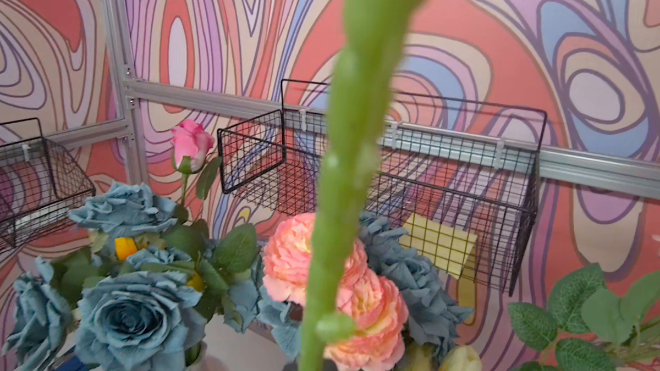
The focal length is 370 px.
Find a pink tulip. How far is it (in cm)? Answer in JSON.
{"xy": [194, 141], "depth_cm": 43.1}
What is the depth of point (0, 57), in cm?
63.2
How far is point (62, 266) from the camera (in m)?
0.328
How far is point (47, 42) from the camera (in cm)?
68.6
